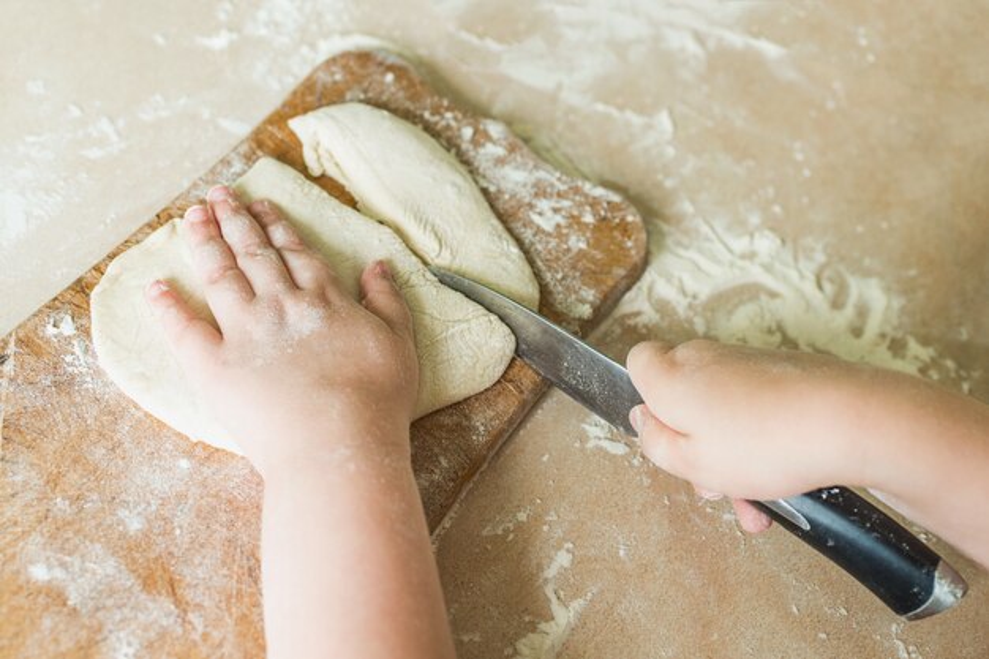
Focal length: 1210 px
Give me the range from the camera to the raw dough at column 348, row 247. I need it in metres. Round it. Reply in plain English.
The estimated depth of the raw dough at column 348, row 247 from the camera is 0.56 metres.
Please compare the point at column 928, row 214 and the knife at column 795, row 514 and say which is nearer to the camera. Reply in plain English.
In the comparison between the point at column 928, row 214 and the knife at column 795, row 514, the closer to the camera is the knife at column 795, row 514.
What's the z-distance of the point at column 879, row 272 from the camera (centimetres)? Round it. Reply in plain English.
From where the picture was taken, the point at column 879, row 272 is about 65 centimetres away.
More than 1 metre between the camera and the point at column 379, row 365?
No.
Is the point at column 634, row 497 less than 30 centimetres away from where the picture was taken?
No.
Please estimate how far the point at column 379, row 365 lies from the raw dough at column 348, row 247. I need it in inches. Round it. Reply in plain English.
Going straight from the point at column 379, row 365 to the raw dough at column 348, row 247 covers 3 inches.
